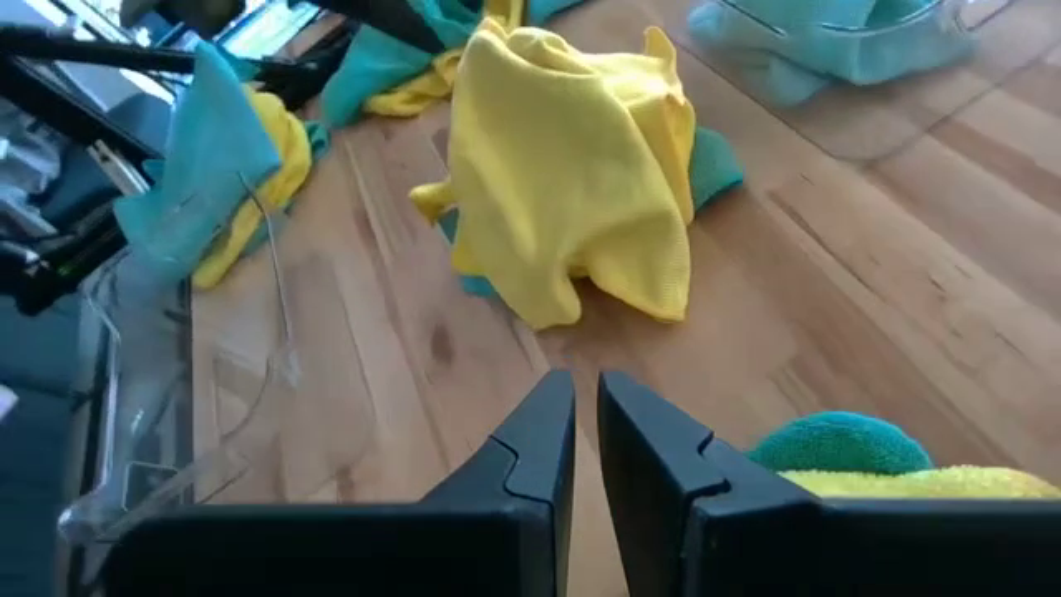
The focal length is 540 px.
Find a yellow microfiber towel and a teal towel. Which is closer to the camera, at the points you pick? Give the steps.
Yellow microfiber towel: at (572, 125), depth ~ 31.2 cm
Teal towel: at (841, 441), depth ~ 24.5 cm
Comparison: 24.5 < 31.2
Closer to the camera: teal towel
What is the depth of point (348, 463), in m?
0.39
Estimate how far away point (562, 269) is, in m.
0.32
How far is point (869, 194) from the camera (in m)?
0.32
